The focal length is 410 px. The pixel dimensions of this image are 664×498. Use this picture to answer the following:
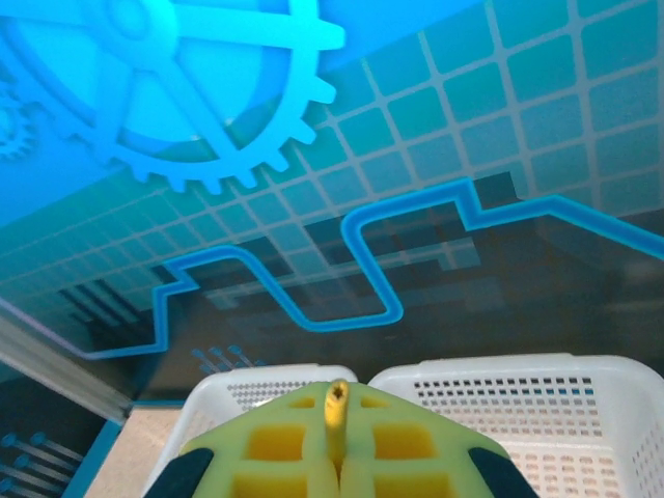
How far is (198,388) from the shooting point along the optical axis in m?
0.562

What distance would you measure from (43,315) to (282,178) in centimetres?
52.7

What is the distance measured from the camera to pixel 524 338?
399 millimetres

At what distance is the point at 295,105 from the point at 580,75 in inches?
6.92

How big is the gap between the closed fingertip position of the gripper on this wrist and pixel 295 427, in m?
0.024

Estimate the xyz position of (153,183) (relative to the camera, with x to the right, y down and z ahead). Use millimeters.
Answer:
(-164, -64, 368)

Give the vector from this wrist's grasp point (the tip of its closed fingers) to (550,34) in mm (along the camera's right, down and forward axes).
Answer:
(117, -153, 125)

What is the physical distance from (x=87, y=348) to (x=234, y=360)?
11.29 inches

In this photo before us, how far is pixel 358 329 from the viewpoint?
0.454m

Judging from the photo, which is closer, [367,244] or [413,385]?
[367,244]

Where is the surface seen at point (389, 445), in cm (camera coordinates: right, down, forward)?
(1.0, 3.4, 7.2)

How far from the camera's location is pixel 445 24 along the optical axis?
0.227m

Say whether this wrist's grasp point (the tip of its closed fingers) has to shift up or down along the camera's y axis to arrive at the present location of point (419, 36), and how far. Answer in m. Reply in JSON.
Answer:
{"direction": "up", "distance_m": 0.160}

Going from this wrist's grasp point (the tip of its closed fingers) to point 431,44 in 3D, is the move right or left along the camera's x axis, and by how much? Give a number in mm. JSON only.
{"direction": "right", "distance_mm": 56}

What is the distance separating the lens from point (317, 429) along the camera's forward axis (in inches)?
2.75

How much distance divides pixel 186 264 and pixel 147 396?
46.6cm

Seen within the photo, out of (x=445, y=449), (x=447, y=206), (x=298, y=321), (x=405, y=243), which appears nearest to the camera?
(x=445, y=449)

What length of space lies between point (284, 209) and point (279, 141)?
0.066 m

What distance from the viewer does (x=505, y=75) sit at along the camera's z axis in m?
0.238

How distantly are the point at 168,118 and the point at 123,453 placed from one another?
64.3cm

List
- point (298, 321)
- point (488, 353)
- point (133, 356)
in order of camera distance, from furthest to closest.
point (133, 356)
point (298, 321)
point (488, 353)

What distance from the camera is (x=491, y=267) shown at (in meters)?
0.345

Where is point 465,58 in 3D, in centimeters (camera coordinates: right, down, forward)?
(7.7, -11.4, 23.6)

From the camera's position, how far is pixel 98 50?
286 mm

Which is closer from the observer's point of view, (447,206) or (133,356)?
(447,206)

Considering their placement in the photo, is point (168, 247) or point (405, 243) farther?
point (168, 247)

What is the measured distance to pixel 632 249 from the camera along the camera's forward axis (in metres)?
0.300
